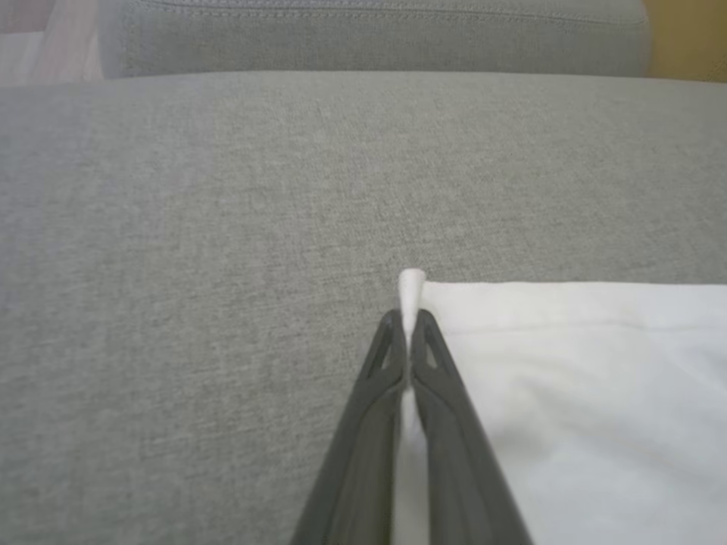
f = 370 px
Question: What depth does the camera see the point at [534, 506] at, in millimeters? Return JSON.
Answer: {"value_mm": 81}

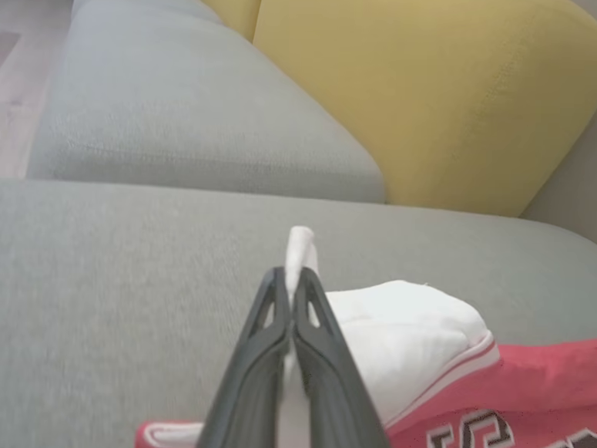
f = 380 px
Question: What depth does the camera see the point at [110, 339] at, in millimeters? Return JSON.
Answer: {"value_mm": 204}

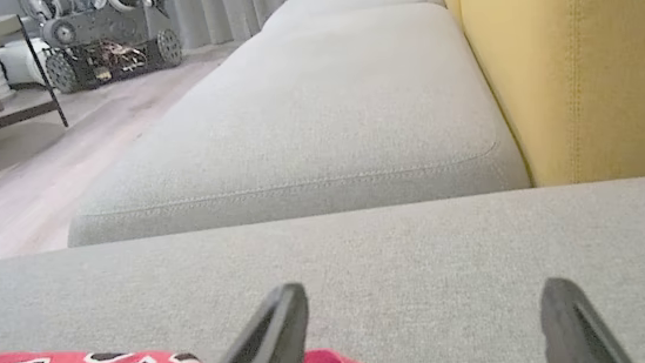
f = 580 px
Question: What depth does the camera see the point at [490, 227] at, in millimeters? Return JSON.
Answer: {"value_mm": 404}

